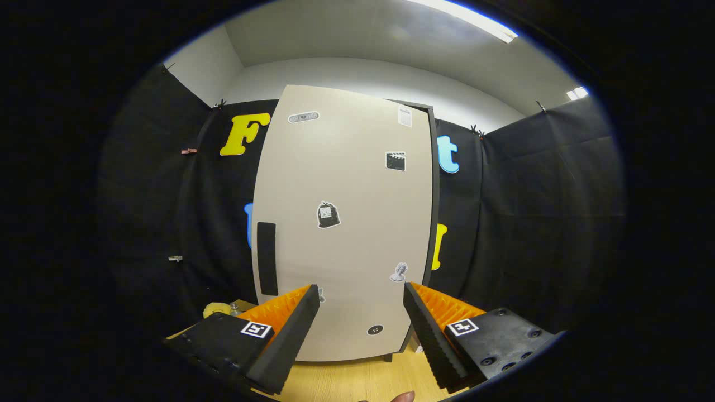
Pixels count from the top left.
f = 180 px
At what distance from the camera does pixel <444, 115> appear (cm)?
That's 99.3 cm.
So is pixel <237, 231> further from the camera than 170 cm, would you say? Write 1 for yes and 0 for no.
0
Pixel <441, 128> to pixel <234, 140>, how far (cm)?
Around 119.8 cm, point to point.
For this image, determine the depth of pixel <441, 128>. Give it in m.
Depth: 0.963 m.
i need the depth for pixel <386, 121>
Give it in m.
I'd estimate 0.319 m.
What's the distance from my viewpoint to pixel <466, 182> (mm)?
Its depth is about 951 mm.
